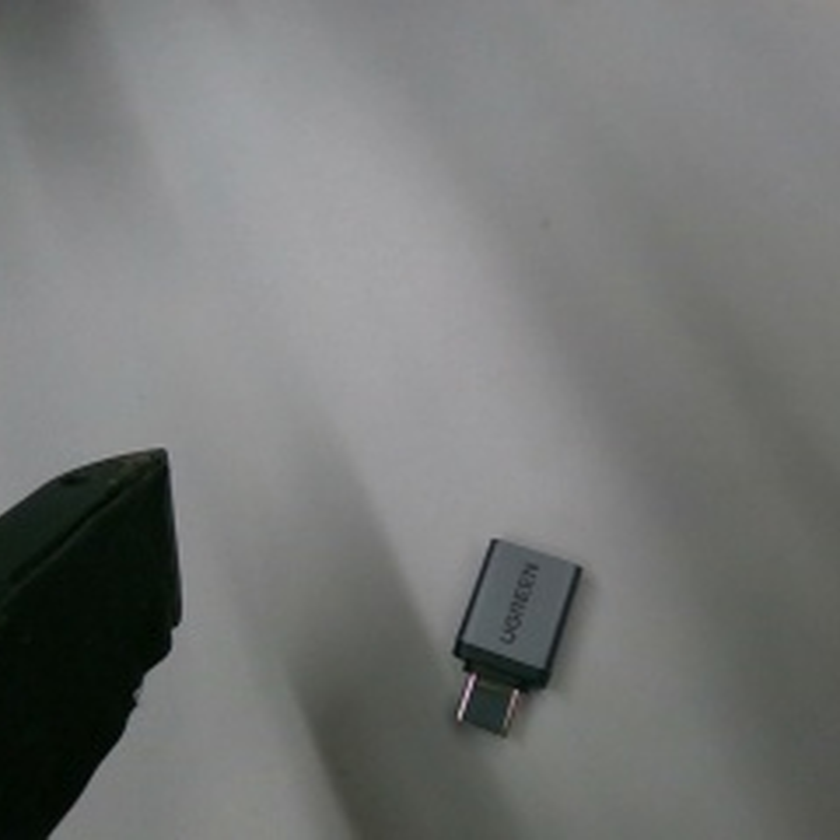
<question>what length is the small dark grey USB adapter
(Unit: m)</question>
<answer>Lengthwise, the small dark grey USB adapter comes in at around 0.025 metres.</answer>
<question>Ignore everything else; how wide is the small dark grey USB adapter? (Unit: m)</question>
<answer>To grasp the small dark grey USB adapter, the gripper must open about 0.014 metres.</answer>
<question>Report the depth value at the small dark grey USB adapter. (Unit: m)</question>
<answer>The small dark grey USB adapter sits 0.110 metres from the camera.</answer>
